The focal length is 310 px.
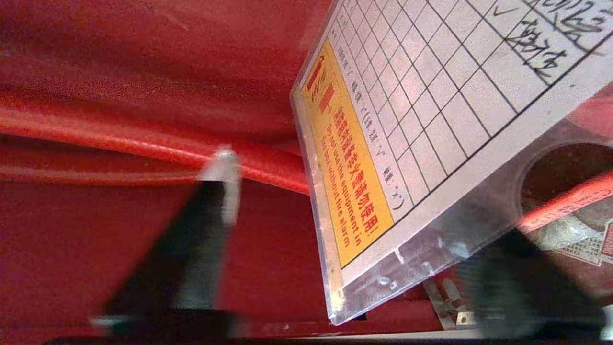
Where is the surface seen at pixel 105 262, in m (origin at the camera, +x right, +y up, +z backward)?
(-0.128, -0.057, -0.194)

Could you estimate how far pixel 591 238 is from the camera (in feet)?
0.82

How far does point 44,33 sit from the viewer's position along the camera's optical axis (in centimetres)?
15.4

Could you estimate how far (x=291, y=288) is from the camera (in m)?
0.24

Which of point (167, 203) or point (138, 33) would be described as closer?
point (138, 33)

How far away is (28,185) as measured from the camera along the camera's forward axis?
199 mm

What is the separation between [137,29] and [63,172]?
114mm

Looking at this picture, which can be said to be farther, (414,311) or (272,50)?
(414,311)

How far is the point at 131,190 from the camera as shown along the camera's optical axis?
22.7 cm

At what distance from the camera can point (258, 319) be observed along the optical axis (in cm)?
21.5

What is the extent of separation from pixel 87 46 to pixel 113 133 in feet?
0.17

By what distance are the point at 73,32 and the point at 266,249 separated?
0.18 m

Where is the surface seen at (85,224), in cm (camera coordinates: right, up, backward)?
(-14.6, -3.3, -20.1)

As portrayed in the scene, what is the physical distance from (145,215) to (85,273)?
5.0cm

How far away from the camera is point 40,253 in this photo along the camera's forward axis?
182 millimetres

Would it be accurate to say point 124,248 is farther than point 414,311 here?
No

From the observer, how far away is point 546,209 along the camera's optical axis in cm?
15.7
